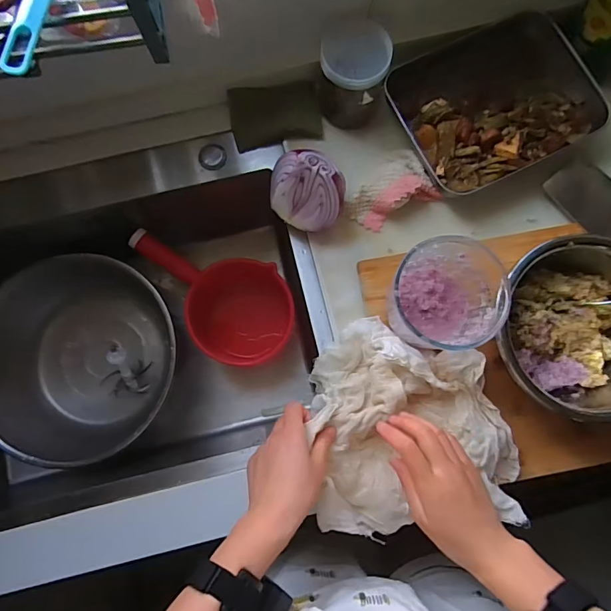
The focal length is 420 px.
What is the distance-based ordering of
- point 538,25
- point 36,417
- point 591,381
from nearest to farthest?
1. point 591,381
2. point 538,25
3. point 36,417

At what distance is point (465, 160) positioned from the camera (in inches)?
22.23

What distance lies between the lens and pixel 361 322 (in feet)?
1.710

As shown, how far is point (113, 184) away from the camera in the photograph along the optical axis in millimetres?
800

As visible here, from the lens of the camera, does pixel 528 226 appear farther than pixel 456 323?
Yes

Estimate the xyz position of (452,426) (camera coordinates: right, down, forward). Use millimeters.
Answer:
(171, 141, 491)

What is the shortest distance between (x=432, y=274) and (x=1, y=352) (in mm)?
665

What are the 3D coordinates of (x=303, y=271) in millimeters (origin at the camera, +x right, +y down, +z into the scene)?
(-2, -45, 562)

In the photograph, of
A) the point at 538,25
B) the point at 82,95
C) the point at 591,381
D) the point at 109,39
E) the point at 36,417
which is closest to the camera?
the point at 109,39

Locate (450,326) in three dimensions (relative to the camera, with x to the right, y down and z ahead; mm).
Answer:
(173, 25, 502)

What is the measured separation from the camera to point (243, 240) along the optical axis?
74.5cm

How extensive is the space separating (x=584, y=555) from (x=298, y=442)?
162.0cm

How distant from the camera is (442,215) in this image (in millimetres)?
579

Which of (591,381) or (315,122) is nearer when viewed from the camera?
(591,381)

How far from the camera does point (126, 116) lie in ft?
2.167

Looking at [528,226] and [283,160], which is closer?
[283,160]

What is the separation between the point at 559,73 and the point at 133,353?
776 millimetres

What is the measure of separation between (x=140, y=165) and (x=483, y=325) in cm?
63.5

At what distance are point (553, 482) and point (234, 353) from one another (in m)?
1.468

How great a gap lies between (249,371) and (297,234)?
0.956 feet

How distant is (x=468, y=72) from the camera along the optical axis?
0.579 m

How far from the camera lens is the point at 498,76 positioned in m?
0.582

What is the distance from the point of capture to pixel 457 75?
578 millimetres
